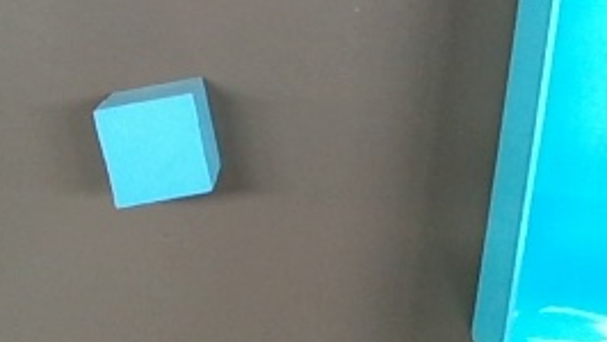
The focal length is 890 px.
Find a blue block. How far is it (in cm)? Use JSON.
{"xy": [156, 131], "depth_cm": 50.4}
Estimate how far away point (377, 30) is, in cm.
56.2
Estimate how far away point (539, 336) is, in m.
0.60
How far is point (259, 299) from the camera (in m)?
0.59
